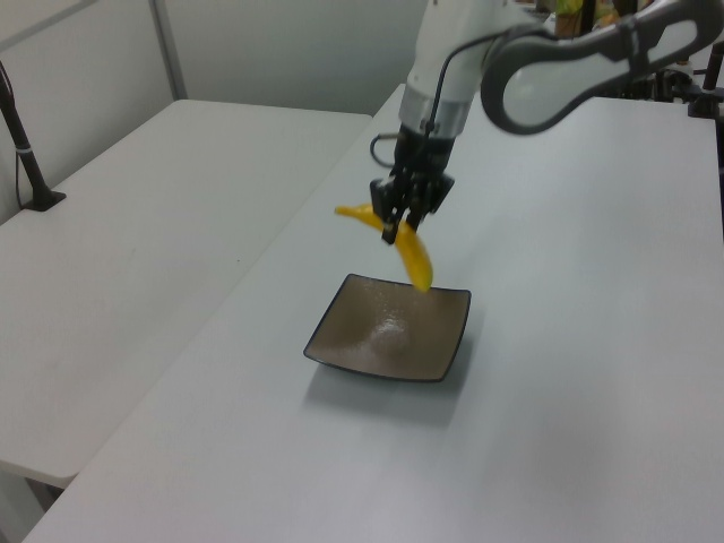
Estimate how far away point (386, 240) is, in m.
0.983
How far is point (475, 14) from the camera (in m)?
0.787
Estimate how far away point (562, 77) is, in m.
0.737
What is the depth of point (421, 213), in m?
0.983
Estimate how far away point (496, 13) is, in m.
0.800
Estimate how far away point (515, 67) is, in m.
0.739
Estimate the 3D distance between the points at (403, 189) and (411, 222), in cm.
8.0
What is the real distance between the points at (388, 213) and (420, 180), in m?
0.062
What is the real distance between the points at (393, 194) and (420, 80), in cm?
17.4
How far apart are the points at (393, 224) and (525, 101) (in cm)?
28.8
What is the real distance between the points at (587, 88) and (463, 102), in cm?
16.3
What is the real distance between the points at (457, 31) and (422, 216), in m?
0.278
